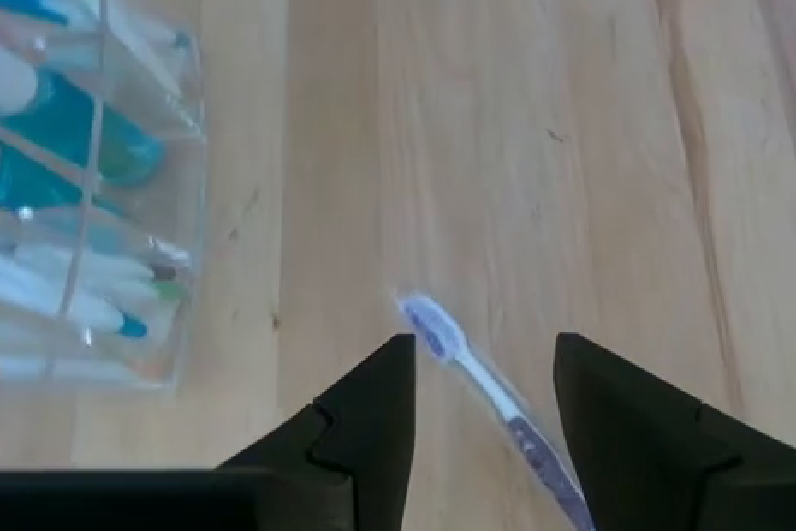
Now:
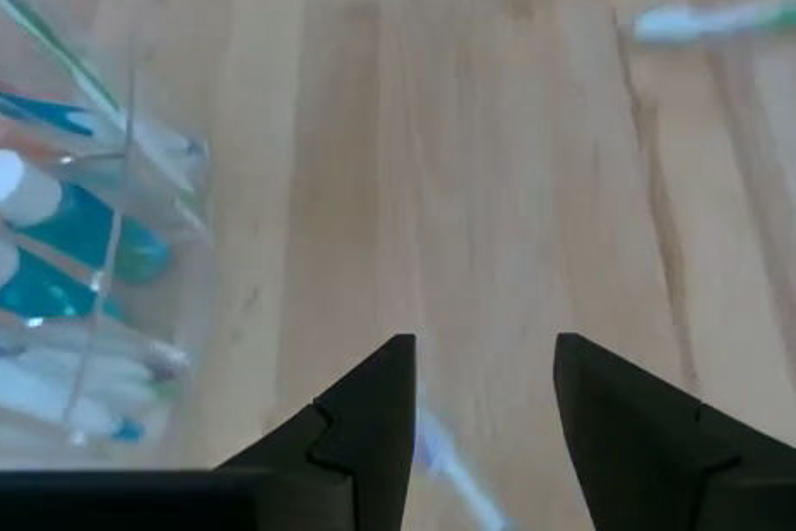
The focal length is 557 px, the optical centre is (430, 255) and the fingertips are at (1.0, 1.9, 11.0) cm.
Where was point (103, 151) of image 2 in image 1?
[80, 39]
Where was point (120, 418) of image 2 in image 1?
[123, 315]
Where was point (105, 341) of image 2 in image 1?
[100, 238]
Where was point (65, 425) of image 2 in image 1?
[66, 323]
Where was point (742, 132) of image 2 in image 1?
out of view
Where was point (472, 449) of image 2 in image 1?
[484, 332]
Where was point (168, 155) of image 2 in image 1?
[151, 47]
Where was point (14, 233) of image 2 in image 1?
out of view
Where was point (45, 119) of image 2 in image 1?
[17, 5]
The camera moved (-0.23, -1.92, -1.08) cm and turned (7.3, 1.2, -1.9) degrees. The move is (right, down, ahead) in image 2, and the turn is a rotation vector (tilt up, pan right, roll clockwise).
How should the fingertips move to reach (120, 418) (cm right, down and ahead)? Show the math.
Same point in image 1: (123, 315)
Lens distortion: small
Without the rotation = (123, 315) rotated by (-7.3, -1.2, 1.9) degrees = (98, 378)
Parallax in y = 378 - 418 = -40 px
Pixels from centre = 378 - 255 = 123 px
Depth = (focal length * move down - pixels from centre * move ahead) / parallax = (557 * (-1.92) - 123 * (-1.08)) / (-40) = (-1069.44 - (-132.84)) / (-40) = -936.6 / (-40) = 23.4 cm
Right of the camera: about -13.2 cm
Down from the camera: about 6.9 cm
Offset = (right, down, depth) - fingertips = (-13.2, 6.9, 23.4) - (1.0, 1.9, 11.0) = (-14.2, 5.0, 12.4) cm
Is that point where the fingertips would close? no
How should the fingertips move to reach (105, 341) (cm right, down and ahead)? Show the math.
Same point in image 1: (100, 238)
Lens distortion: small
Without the rotation = (100, 238) rotated by (-7.3, -1.2, 1.9) degrees = (83, 298)
Parallax in y = 298 - 341 = -43 px
Pixels from centre = 298 - 255 = 43 px
Depth = (focal length * move down - pixels from centre * move ahead) / parallax = (557 * (-1.92) - 43 * (-1.08)) / (-43) = (-1069.44 - (-46.44)) / (-43) = -1023 / (-43) = 23.8 cm
Right of the camera: about -14.1 cm
Down from the camera: about 3.7 cm
Offset = (right, down, depth) - fingertips = (-14.1, 3.7, 23.8) - (1.0, 1.9, 11.0) = (-15.1, 1.8, 12.8) cm
Is that point where the fingertips would close? no
